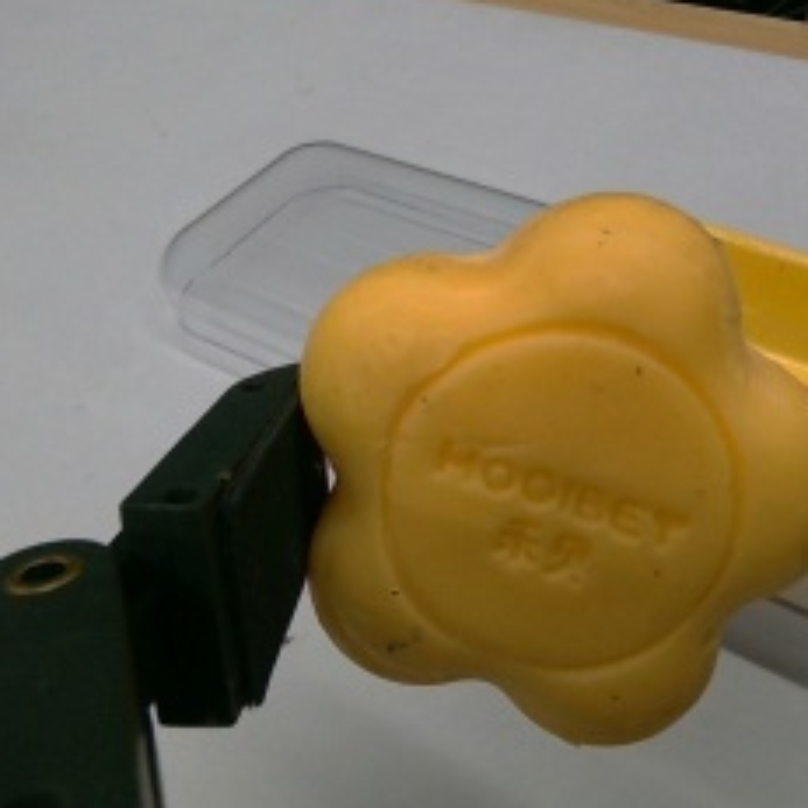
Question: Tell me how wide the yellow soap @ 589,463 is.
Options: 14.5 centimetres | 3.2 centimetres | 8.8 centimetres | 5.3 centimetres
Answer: 5.3 centimetres

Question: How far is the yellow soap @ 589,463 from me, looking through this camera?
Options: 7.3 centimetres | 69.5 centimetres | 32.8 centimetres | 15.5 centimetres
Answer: 7.3 centimetres

